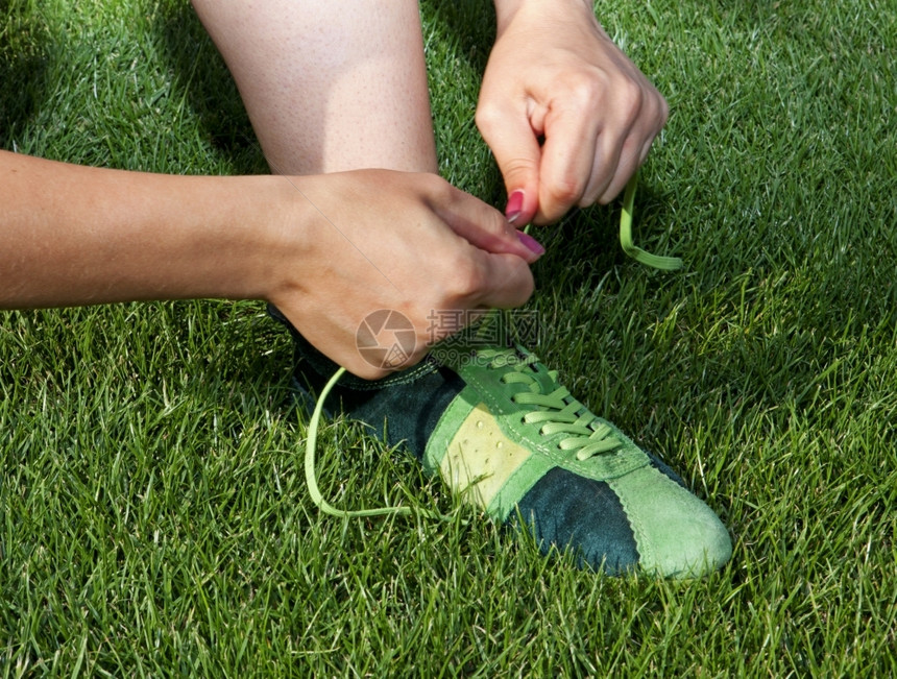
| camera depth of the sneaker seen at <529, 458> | 68.5 cm. |
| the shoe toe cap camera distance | 64.6 cm. |
